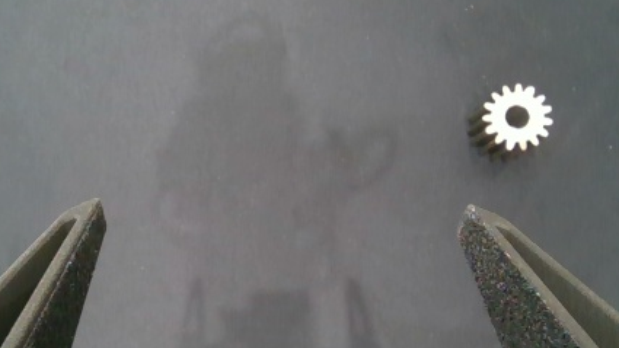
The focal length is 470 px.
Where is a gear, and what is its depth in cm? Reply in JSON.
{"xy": [510, 123], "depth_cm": 30.8}
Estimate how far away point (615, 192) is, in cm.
31.2
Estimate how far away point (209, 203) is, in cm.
32.7
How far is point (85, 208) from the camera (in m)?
0.116
